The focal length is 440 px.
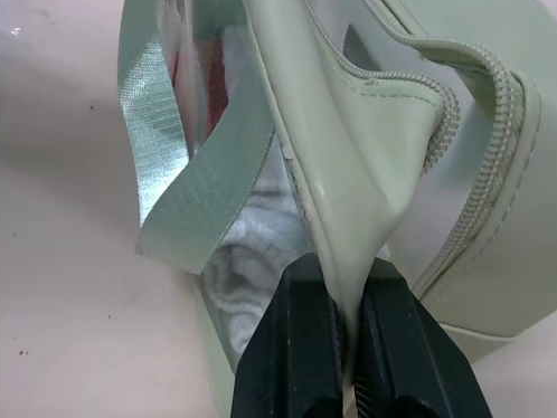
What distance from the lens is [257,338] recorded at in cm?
6.8

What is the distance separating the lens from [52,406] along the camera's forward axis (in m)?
0.167

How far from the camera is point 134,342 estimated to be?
0.608 feet

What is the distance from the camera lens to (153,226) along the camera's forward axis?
0.148 metres

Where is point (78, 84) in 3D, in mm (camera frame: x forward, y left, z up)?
(272, 121, 76)

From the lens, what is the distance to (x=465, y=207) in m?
0.089

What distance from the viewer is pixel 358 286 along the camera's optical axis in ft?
0.235

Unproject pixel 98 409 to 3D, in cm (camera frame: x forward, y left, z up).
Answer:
(16.9, 6.9, -7.7)

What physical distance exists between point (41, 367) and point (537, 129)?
0.614 feet

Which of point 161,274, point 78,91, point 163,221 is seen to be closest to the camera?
point 163,221

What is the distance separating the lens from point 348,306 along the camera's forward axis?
0.234 feet

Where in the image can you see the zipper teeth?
(490, 181)

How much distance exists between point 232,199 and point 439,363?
0.089 meters

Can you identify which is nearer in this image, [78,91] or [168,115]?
[168,115]

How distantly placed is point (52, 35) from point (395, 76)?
0.286 metres

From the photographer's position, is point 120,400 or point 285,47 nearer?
point 285,47

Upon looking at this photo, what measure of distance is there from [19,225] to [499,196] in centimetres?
20.6

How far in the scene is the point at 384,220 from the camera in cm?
7.7
